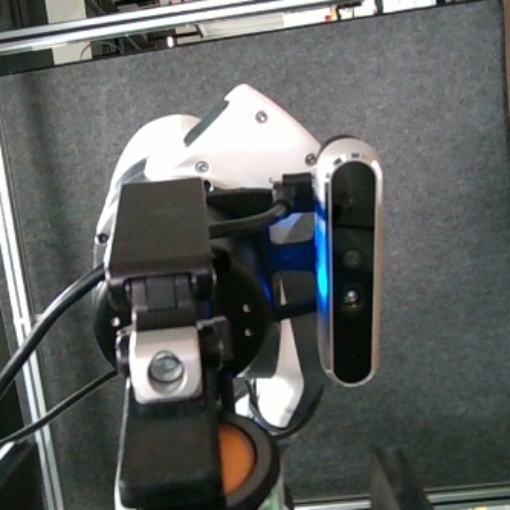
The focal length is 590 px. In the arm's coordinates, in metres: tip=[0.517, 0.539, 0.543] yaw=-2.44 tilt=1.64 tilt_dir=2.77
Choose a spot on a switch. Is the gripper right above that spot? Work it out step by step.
Switch: at (238, 455)
Where the gripper would land: (214, 462)
Gap right in the picture ≈ 0.015 m
Gap up in the picture ≈ -0.013 m
Picture right, in the arm's axes = (cos(yaw), sin(yaw)) = (cos(-2.44), sin(-2.44)) = (-0.764, -0.645)
Picture up, in the arm's axes = (-sin(yaw), cos(yaw)) = (0.645, -0.764)
Move = gap right * picture right + gap up * picture up = 0.015 * (-0.764, -0.645) + (-0.013) * (0.645, -0.764) = (-0.020, 0.000) m
Goal = tip + move = (0.517, 0.539) + (-0.020, 0.000) = (0.497, 0.539) m
Length of the move = sqrt((-0.020)^2 + 0.000^2) = 0.02000 m
Lined up (within 0.02 m)? 0.02000 >= 0.02, so no
